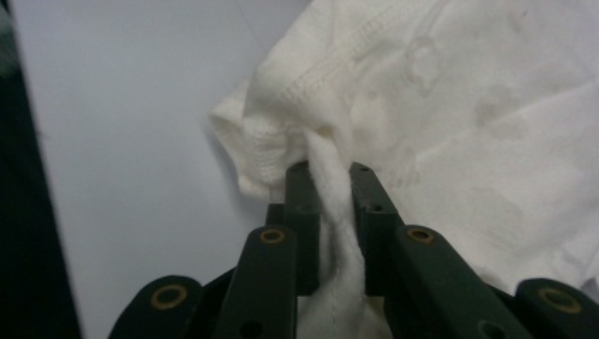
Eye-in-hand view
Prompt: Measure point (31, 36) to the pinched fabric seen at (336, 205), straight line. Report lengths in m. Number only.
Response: 0.179

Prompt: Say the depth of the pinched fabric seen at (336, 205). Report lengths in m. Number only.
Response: 0.087

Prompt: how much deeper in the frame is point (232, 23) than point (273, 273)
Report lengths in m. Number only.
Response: 0.099

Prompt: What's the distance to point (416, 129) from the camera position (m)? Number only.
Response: 0.135

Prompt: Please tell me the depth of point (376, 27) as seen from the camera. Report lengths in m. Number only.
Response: 0.127

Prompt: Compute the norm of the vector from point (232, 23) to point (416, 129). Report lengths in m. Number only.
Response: 0.107

